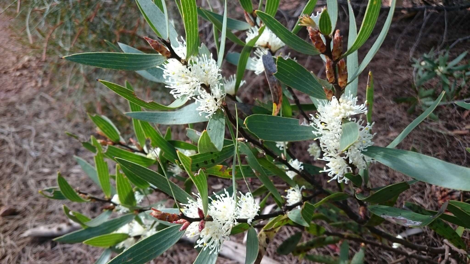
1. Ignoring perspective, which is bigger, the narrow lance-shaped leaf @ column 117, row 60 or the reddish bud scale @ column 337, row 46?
the narrow lance-shaped leaf
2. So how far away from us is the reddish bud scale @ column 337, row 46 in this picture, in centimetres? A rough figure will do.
18 centimetres
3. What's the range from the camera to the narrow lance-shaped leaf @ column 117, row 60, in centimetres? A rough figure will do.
19 centimetres
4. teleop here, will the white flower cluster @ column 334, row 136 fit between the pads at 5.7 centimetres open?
yes
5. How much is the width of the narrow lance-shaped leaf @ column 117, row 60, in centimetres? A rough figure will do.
1 centimetre
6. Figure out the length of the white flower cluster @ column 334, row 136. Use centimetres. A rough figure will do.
5 centimetres
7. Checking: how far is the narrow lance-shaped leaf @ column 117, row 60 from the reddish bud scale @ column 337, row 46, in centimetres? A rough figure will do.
12 centimetres
